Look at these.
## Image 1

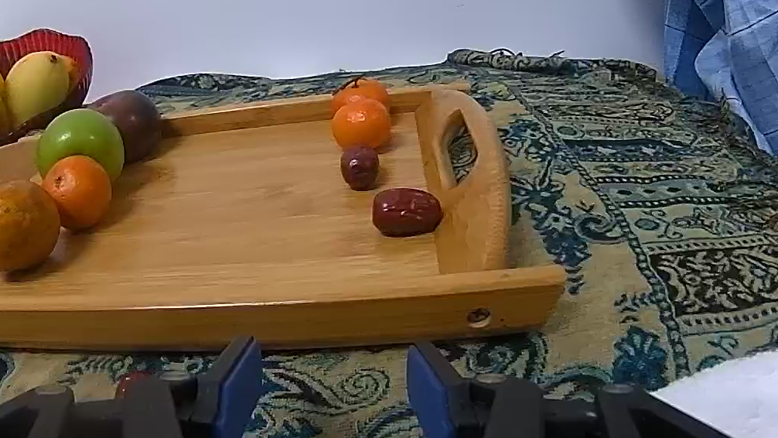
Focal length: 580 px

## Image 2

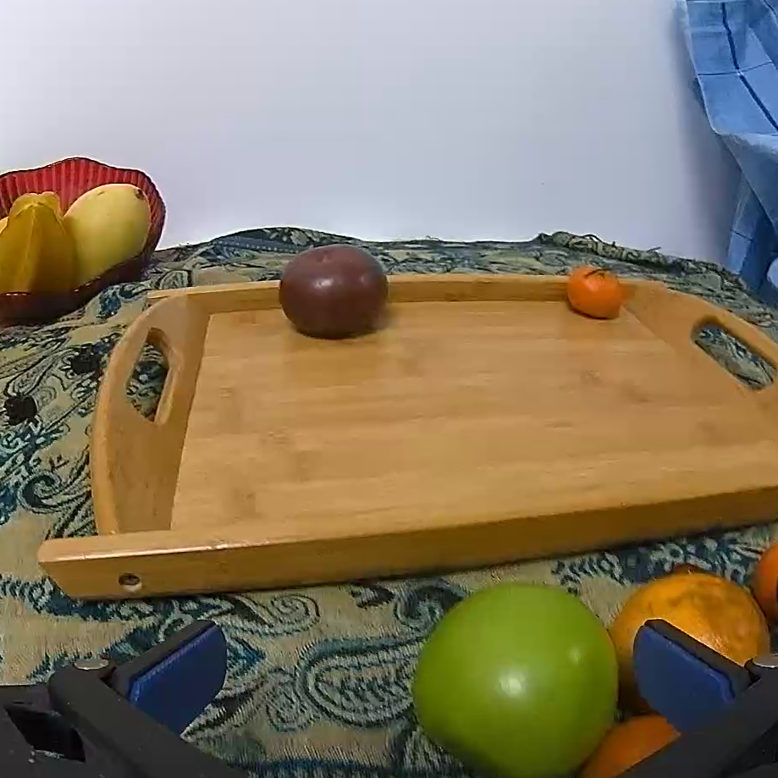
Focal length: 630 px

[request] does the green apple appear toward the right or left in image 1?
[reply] left
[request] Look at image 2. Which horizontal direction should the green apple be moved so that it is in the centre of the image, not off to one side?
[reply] left
